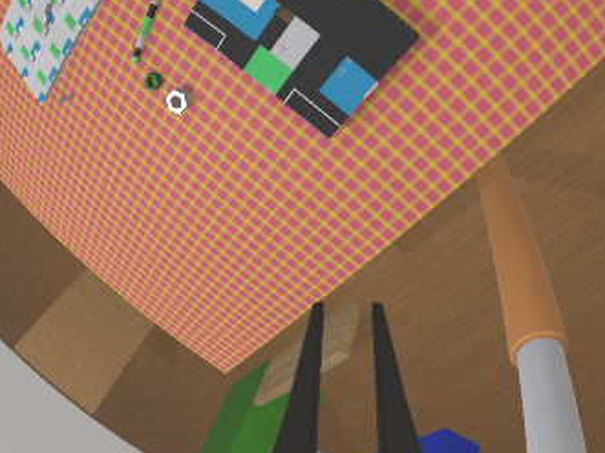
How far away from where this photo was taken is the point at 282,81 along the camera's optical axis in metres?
0.36

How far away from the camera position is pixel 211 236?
53.6 centimetres

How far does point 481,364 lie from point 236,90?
1.58 metres

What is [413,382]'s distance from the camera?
1687 mm

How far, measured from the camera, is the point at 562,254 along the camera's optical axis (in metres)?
1.14

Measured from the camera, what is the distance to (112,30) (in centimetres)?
41.0

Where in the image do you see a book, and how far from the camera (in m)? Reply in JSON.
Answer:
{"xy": [298, 24], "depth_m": 0.327}

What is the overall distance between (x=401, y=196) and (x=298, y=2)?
23.0cm

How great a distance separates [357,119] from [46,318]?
1.50 metres

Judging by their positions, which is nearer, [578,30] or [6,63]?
[578,30]

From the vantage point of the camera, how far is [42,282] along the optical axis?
2.25 metres

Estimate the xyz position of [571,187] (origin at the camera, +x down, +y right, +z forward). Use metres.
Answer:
(-0.118, 0.823, 1.008)

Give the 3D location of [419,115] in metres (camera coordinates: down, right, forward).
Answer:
(-0.110, 0.115, 0.368)

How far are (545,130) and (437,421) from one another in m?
1.58

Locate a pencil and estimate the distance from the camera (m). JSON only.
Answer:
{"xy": [145, 28], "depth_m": 0.388}

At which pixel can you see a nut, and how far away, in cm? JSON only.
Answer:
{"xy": [174, 99], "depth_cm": 43.3}

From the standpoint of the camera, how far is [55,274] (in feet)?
6.97

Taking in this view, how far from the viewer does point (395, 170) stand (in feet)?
1.34
